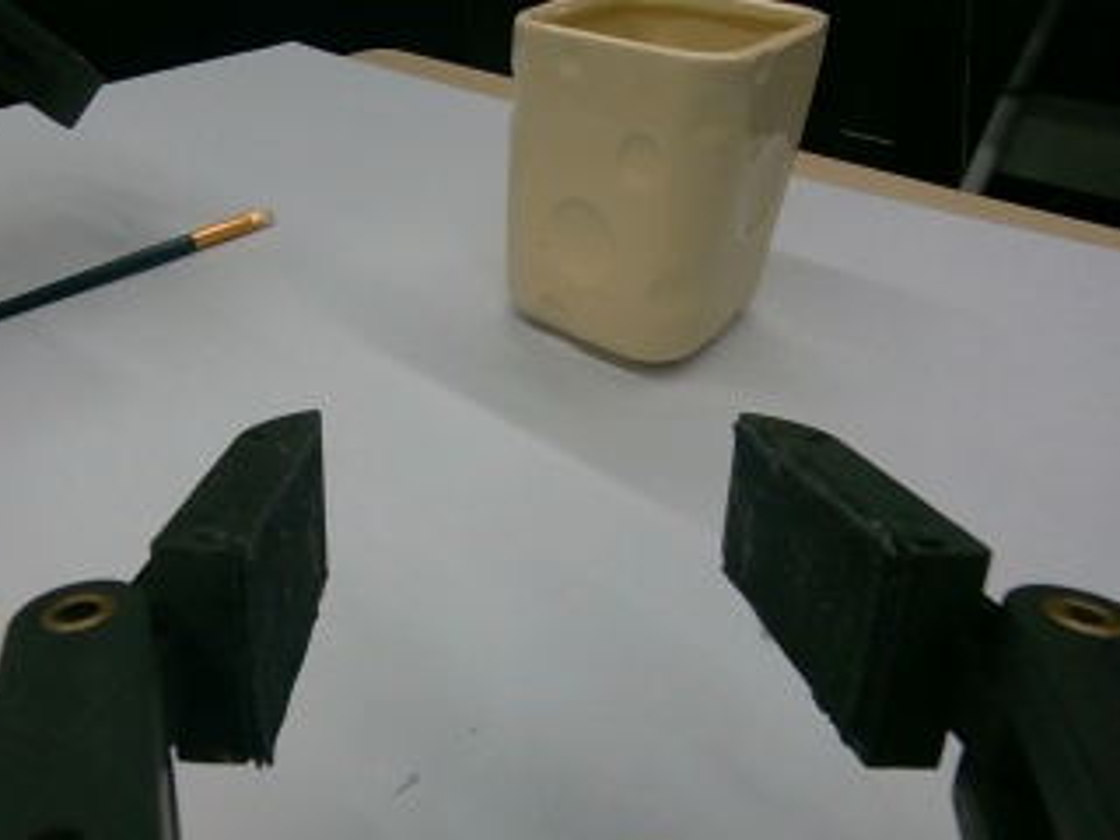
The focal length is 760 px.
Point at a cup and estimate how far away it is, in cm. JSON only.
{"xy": [666, 82], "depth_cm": 21.2}
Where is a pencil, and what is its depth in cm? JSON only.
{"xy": [236, 225], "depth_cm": 36.4}
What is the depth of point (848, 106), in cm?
187.1
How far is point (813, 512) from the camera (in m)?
0.082
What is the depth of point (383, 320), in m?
0.306
